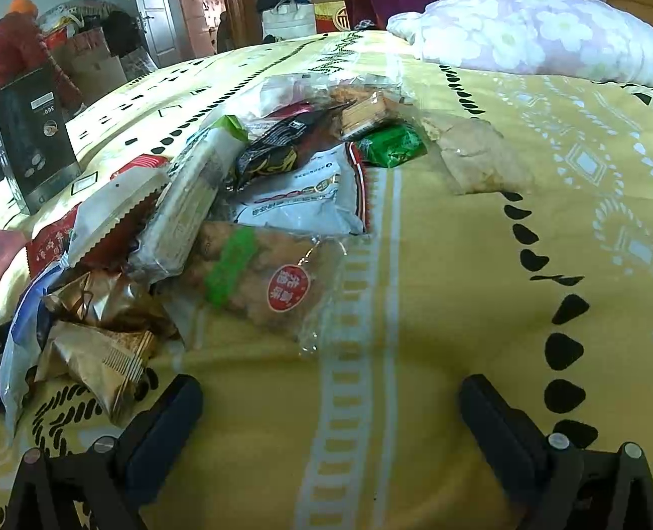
Input: What distance separates the surface at column 357, row 485 from the camera?
A: 5 in
B: 3 in
Output: B
Input: What distance separates the surface at column 162, row 384 from the camera?
A: 2 in
B: 4 in
Output: B
Input: What distance separates the surface at column 392, row 457 from the camera?
A: 11 in
B: 3 in
C: 6 in
Output: B
Input: What distance separates the surface at column 113, row 408 from the camera?
A: 3 in
B: 2 in
C: 5 in
Output: A
Input: What distance separates the surface at column 127, row 74 from the camera?
A: 33 in
B: 55 in
Output: B
Input: What distance separates the surface at column 587, row 299 from the camera?
A: 5 in
B: 4 in
Output: B
